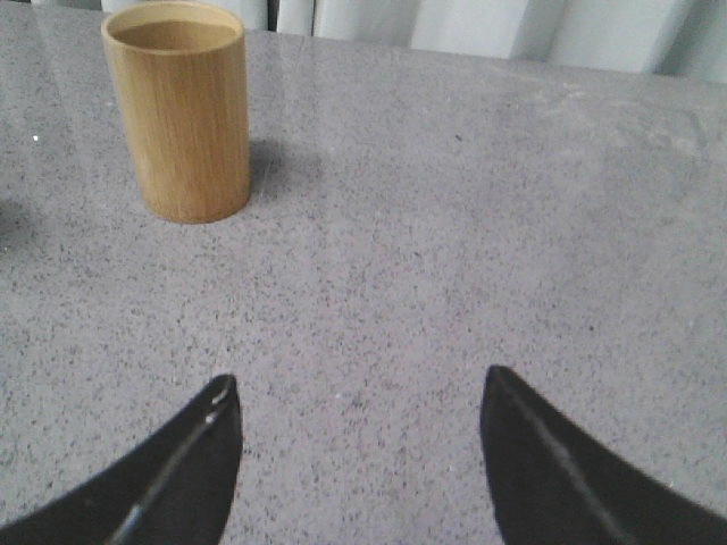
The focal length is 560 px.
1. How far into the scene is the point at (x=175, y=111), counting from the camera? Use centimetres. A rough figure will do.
33 cm
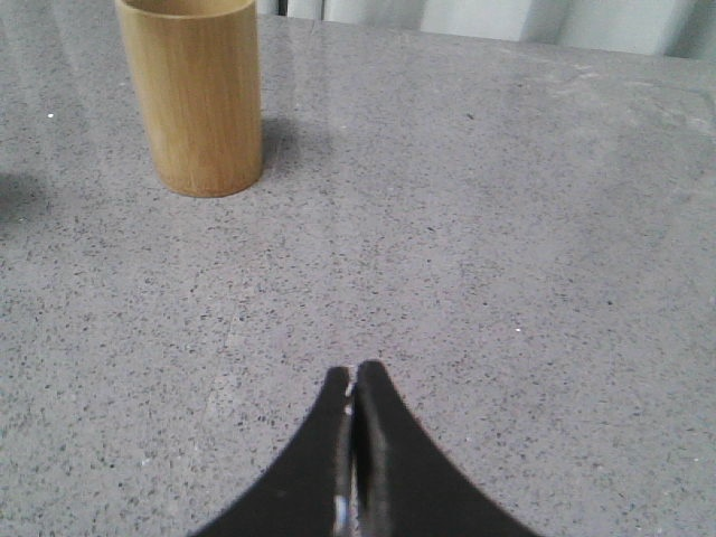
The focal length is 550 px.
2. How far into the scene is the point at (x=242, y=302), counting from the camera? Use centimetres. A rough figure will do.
33 cm
